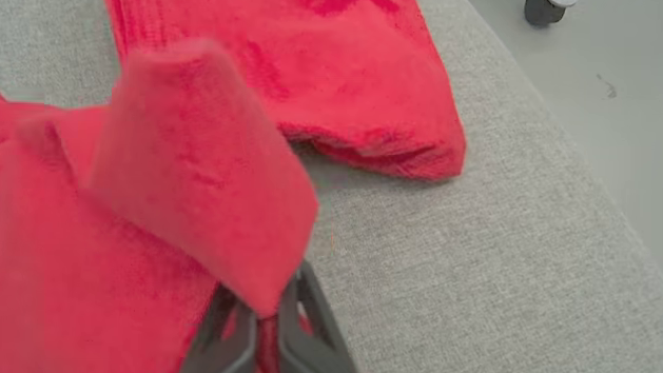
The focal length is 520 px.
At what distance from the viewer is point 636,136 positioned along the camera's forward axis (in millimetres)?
811

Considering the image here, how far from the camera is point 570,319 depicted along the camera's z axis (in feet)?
0.78

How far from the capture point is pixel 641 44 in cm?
90.3

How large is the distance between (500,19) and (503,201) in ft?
2.34

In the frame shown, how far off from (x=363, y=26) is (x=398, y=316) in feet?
0.47

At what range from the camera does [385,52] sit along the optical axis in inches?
10.24

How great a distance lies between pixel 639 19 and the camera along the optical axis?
3.055 feet

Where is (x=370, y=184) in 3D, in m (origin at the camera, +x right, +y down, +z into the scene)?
(0.018, 0.000, 0.254)

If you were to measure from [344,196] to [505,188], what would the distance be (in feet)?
0.27

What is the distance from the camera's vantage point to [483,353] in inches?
8.73

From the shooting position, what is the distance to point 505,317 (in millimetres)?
232

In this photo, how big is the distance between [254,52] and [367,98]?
0.05 metres

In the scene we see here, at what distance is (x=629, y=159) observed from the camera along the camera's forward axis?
0.79m

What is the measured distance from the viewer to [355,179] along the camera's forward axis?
253mm

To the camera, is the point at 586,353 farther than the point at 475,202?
No

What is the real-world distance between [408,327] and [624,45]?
0.84 m

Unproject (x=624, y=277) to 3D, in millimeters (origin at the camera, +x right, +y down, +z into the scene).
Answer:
(131, 42, 253)

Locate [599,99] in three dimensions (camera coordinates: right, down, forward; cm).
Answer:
(38.7, -12.5, 83.8)

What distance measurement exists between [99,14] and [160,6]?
0.07m
